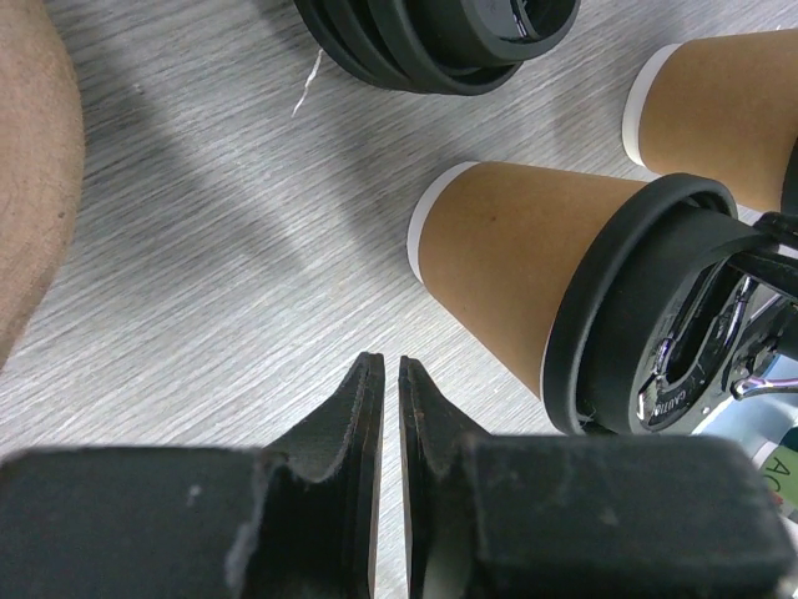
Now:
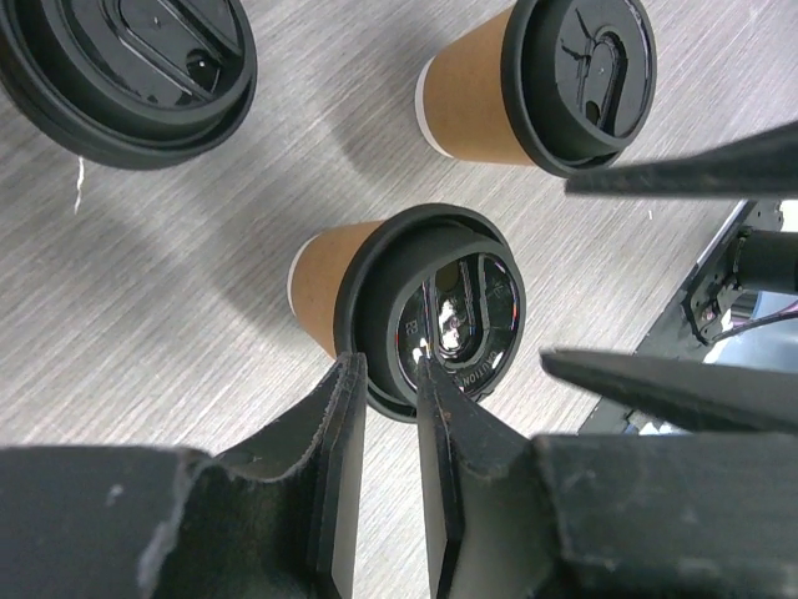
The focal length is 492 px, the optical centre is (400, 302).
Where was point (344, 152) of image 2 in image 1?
[553, 128]
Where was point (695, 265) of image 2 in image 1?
[747, 319]
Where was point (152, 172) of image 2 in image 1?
[382, 91]
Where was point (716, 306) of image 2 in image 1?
[751, 362]
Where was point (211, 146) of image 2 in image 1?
[489, 90]
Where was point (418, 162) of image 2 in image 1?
[605, 158]
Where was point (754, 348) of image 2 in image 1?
[750, 404]
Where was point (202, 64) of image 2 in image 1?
out of view
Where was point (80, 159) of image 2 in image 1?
[320, 50]
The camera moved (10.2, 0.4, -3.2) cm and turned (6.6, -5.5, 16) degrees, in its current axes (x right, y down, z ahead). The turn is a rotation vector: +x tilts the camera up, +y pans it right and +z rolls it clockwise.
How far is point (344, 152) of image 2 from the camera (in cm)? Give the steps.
Same point in image 1: (553, 128)
Lens distortion: small
Corrected for the turn = (553, 128) rotated by (-6.6, 5.5, -16) degrees = (552, 144)
Parallax in x = 552 − 344 = 208 px
Pixels from centre = 552 − 400 = 152 px
Depth = (focal length × move right − pixels from centre × move ahead) / parallax = (492 × 10.2 − 152 × (-3.2)) / 208 = (5018.4 − (-486.4)) / 208 = 5504.8 / 208 = 26.5 cm
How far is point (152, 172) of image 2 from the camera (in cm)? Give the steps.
Same point in image 1: (382, 91)
Lens distortion: small
Corrected for the turn = (382, 91) rotated by (-6.6, 5.5, -16) degrees = (381, 161)
Parallax in x = 381 − 152 = 229 px
Pixels from centre = 381 − 400 = -19 px
Depth = (focal length × move right − pixels from centre × move ahead) / parallax = (492 × 10.2 − (-19) × (-3.2)) / 229 = (5018.4 − 60.8) / 229 = 4957.6 / 229 = 21.6 cm
